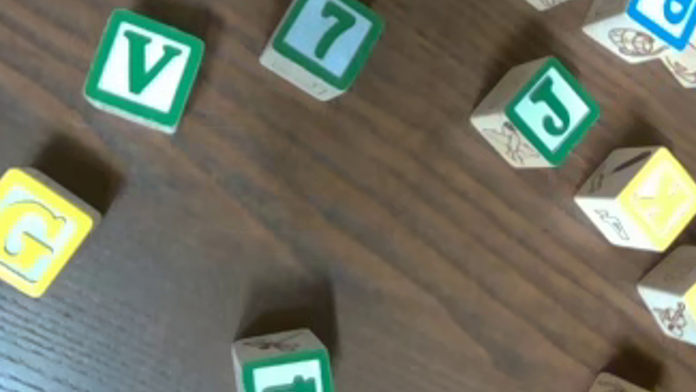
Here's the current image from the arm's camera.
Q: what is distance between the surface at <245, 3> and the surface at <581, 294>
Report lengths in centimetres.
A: 18 centimeters
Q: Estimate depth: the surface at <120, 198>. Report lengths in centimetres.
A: 25 centimeters
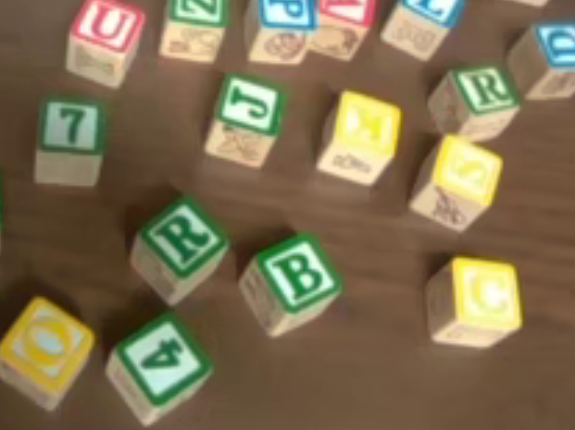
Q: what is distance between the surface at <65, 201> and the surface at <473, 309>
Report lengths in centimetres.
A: 19 centimeters
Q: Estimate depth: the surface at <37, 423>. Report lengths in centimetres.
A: 37 centimeters
